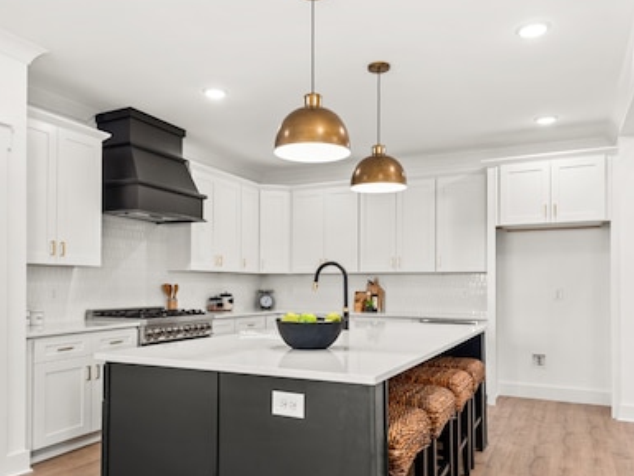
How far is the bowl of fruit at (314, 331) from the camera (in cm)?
253.9
